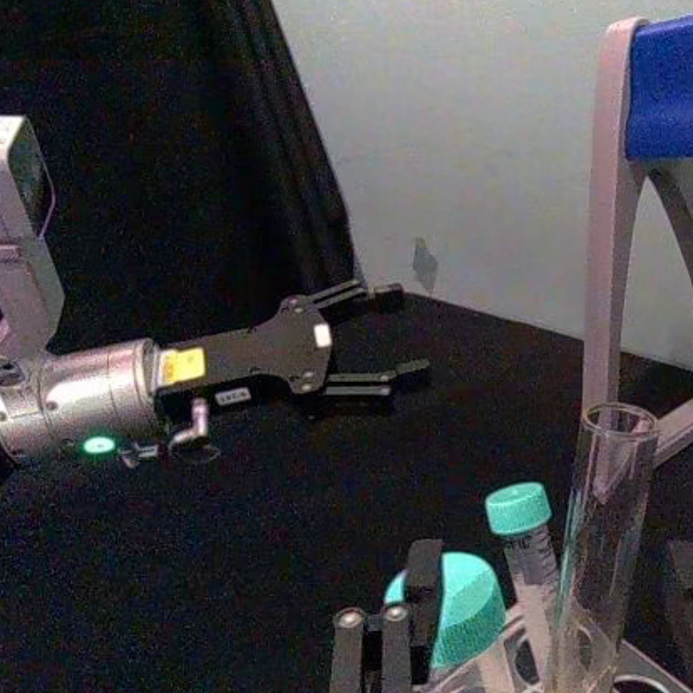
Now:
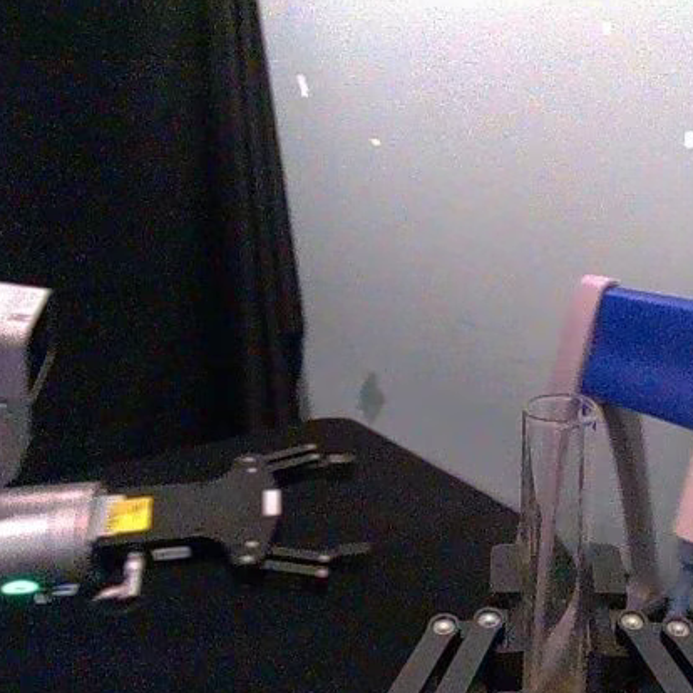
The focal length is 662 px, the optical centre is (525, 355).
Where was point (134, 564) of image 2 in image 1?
[199, 409]
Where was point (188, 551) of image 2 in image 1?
[248, 392]
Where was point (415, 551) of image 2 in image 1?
[490, 391]
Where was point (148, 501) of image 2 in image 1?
[200, 350]
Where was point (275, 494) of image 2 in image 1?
[325, 328]
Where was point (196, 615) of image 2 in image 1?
[287, 475]
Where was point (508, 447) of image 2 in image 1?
[568, 277]
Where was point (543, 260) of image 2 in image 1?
[568, 55]
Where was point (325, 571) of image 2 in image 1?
[387, 389]
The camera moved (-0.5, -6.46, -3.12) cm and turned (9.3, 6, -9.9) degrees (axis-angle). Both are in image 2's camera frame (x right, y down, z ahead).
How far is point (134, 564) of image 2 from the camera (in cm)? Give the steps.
In image 1: (199, 409)
Lens distortion: small
Corrected for the turn = (199, 409) rotated by (-9.3, -6, 9.9) degrees = (85, 457)
Disparity in y = 457 - 564 = -107 px
Pixels from centre = 457 - 355 = 102 px
Depth = (focal length * move down - pixels from centre * move ahead) / disparity = (662 * (-6.46) - 102 * (-3.12)) / (-107) = (-4276.52 - (-318.24)) / (-107) = -3958.28 / (-107) = 37.0 cm
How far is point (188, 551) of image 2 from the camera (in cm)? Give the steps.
In image 1: (248, 392)
Lens distortion: small
Corrected for the turn = (248, 392) rotated by (-9.3, -6, 9.9) degrees = (145, 448)
Disparity in y = 448 - 551 = -103 px
Pixels from centre = 448 - 355 = 93 px
Depth = (focal length * move down - pixels from centre * move ahead) / disparity = (662 * (-6.46) - 93 * (-3.12)) / (-103) = (-4276.52 - (-290.16)) / (-103) = -3986.36 / (-103) = 38.7 cm
